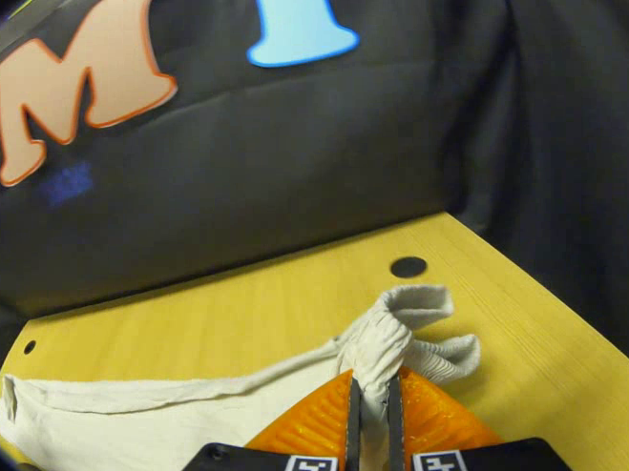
For this image, is the camera closer to the spot at (576, 408) or not, when compared with the spot at (320, 405)? Return JSON.
=> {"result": false}
Who is nearer to the camera, the spot at (259, 308) or the spot at (582, 303)? Return JSON.
=> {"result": "spot at (259, 308)"}
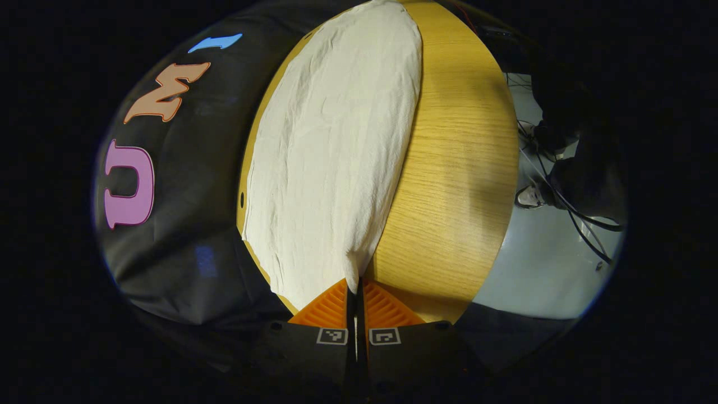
For this image, is the camera closer to the spot at (234, 182) or not, when compared with the spot at (483, 252)? Return JSON.
=> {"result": false}
Who is nearer to the camera, the spot at (221, 151) or the spot at (440, 299)? Return JSON.
=> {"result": "spot at (440, 299)"}
